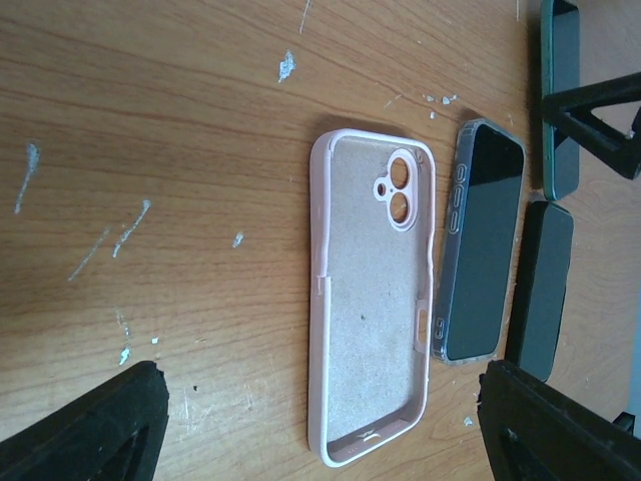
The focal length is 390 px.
For the next grasp on the pink phone case @ (371, 311), shift left or shift right?
right
What's the straight-line gap from fingertip to the dark phone @ (541, 286), in cm? Spell it out.
twenty-eight centimetres
What's the remaining forward stroke to the pink phone case @ (371, 311), in cm? Spell it out.
nine centimetres
